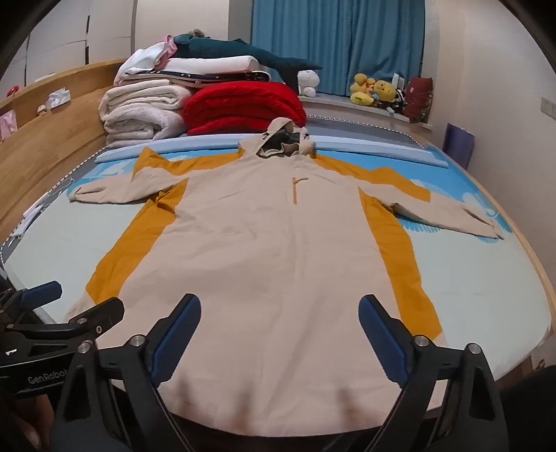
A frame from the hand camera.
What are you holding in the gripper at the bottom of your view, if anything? I'm not holding anything in it.
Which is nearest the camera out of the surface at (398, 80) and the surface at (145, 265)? The surface at (145, 265).
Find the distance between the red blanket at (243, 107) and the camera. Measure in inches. 31.9 inches.
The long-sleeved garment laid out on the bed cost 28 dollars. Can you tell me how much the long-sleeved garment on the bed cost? It cost 28 dollars.
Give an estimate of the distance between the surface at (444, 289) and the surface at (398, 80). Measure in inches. 72.7 inches.
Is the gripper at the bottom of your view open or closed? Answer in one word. Open
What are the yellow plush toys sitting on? The ledge by the window
